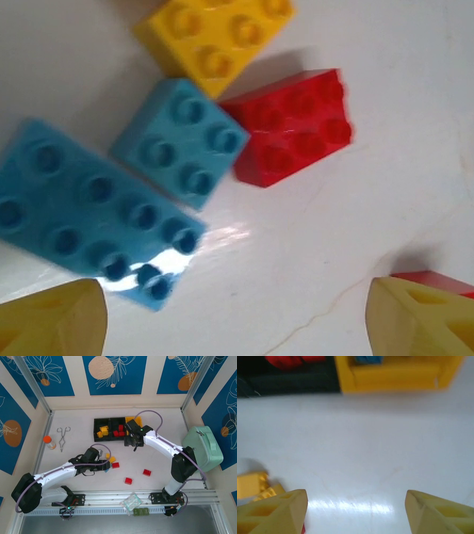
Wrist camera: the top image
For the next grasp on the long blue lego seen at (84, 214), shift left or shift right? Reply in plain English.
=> The long blue lego seen at (84, 214) is positioned to the gripper's left.
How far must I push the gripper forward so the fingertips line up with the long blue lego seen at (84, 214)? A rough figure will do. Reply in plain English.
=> Ignoring sideways offset, the long blue lego seen at (84, 214) is ahead of the fingertips along the approach axis by 0.03 m.
